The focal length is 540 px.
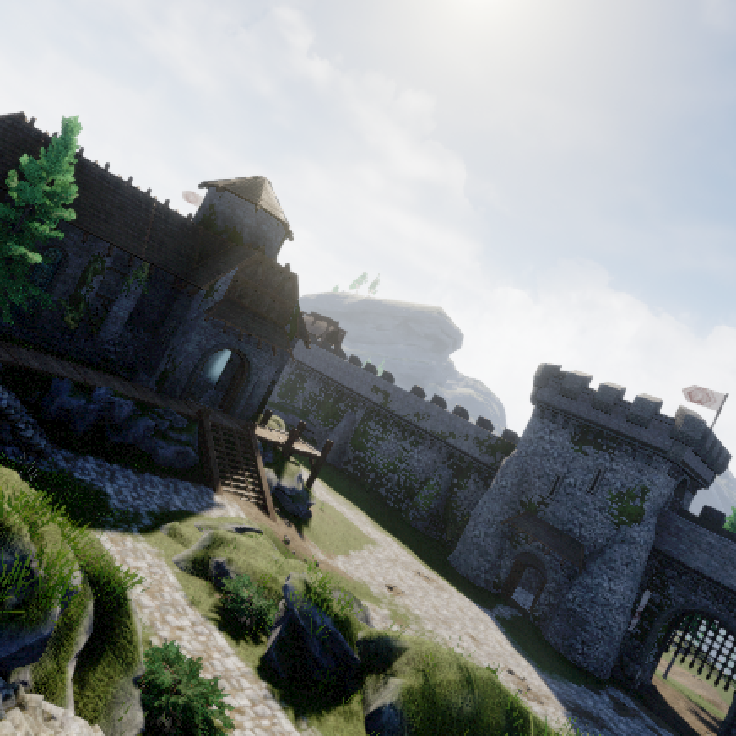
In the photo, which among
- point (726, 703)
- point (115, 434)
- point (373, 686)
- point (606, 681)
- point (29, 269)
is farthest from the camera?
point (726, 703)

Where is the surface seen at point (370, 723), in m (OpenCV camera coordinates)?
(0.04, 7.87, 12.49)

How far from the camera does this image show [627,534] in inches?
1406

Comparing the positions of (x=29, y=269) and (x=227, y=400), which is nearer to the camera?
(x=29, y=269)

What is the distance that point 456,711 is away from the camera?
13.5 metres

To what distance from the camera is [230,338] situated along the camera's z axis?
29.7 meters

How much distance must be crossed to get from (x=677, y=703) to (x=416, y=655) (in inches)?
1359

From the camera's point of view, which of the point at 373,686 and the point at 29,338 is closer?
the point at 373,686

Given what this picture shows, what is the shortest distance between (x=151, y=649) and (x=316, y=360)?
53712 millimetres

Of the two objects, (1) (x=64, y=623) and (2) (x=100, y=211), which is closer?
(1) (x=64, y=623)

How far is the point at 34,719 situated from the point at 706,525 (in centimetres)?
4261

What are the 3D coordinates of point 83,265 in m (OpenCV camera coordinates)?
(-14.19, -5.15, 26.37)

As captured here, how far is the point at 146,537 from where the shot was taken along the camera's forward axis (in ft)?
56.4

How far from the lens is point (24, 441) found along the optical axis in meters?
18.6

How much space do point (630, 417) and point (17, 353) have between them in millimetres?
35592

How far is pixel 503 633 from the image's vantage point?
32.6 m

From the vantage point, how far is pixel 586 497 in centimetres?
3798

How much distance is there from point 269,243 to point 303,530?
1710 cm

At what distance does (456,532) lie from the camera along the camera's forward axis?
4647 cm

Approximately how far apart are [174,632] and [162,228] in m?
22.3

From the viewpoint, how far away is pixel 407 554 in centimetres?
3770

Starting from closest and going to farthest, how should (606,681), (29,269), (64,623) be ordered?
(64,623)
(29,269)
(606,681)

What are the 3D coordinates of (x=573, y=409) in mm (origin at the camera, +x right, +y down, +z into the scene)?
(14897, 2884, 39904)
